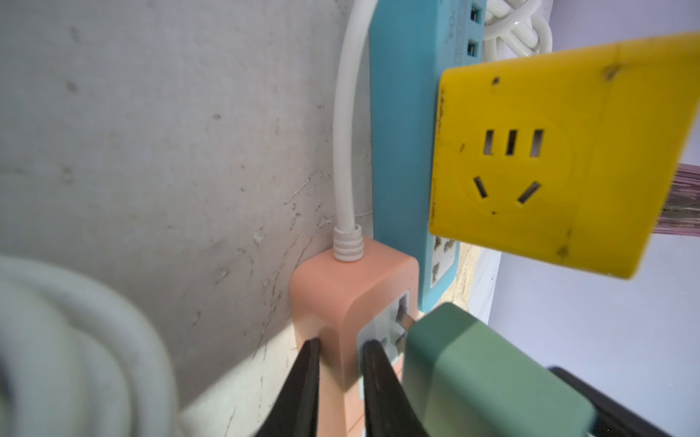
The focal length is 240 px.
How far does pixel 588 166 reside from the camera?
67 millimetres

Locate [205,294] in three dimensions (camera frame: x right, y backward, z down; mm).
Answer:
(-44, -77, 23)

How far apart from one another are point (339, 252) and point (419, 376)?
0.049 meters

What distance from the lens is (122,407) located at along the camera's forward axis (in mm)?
41

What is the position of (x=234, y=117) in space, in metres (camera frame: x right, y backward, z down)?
(-0.033, -0.073, -0.027)

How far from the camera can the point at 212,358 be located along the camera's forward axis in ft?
0.273

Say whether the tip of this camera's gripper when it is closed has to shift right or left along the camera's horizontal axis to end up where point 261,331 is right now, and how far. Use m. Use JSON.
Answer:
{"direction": "left", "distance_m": 0.033}

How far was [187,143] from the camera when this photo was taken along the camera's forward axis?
0.217 ft

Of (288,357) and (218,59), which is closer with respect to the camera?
(218,59)

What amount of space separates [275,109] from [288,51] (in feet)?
0.060

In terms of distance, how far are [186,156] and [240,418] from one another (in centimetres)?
9.5

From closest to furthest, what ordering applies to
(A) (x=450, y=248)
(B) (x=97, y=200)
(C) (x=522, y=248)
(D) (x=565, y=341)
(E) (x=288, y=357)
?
1. (B) (x=97, y=200)
2. (C) (x=522, y=248)
3. (E) (x=288, y=357)
4. (A) (x=450, y=248)
5. (D) (x=565, y=341)

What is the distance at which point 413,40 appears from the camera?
0.308ft

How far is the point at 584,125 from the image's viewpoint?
0.065m

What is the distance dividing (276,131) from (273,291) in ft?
0.185

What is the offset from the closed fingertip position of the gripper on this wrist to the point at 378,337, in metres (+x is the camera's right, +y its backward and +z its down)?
(0.013, -0.003, -0.005)

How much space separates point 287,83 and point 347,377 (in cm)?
9.9

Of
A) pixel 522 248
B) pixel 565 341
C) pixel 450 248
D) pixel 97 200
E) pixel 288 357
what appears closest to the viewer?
pixel 97 200

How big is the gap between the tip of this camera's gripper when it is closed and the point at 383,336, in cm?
1.7

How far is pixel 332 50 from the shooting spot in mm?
94

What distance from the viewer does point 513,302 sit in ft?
1.632

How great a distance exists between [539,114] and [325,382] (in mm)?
111

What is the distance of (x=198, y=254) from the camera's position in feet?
0.241

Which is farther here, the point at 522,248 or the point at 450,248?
the point at 450,248

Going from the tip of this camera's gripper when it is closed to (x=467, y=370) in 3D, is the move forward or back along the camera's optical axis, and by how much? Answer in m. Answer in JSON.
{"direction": "back", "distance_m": 0.023}

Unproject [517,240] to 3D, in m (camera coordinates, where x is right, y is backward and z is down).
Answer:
(0.058, -0.083, 0.008)
